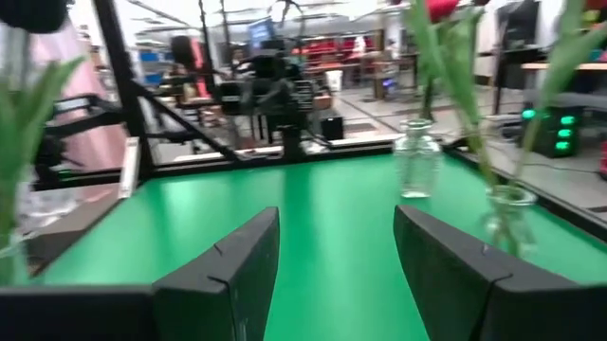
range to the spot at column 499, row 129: 12.3 ft
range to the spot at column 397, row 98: 16.7 ft
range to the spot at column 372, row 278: 1.2 ft
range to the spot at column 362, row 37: 15.7 ft
